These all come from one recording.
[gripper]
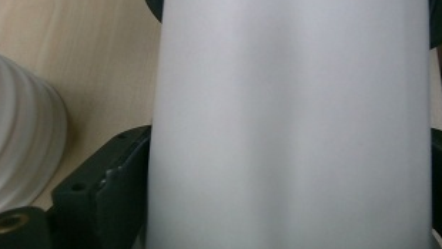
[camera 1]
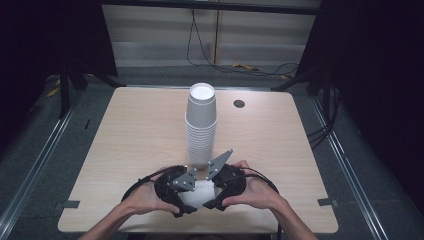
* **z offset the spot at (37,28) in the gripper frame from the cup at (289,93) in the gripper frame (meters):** 0.15
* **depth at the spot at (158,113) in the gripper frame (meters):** 0.07
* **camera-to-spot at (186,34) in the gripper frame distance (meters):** 0.07
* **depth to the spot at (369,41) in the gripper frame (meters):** 0.05
